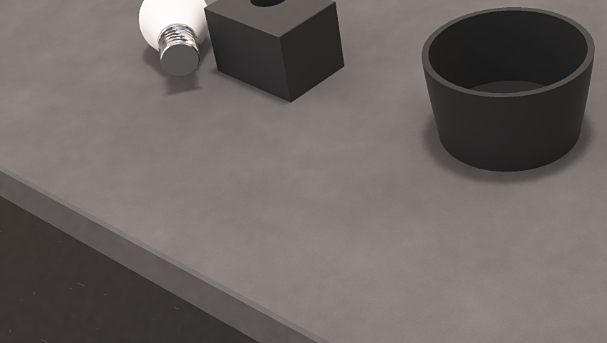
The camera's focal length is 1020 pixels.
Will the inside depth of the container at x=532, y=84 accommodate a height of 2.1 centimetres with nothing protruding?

Yes.

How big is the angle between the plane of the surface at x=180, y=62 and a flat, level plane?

90 degrees.

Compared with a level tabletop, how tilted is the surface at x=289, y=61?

90 degrees.

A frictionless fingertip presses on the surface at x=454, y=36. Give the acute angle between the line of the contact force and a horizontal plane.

5 degrees.

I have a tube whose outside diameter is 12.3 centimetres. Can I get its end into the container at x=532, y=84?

No.

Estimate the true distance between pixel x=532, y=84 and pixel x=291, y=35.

14.6 centimetres.

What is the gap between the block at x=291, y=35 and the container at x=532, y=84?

8.2 centimetres.

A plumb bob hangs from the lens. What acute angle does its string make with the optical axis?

53 degrees.

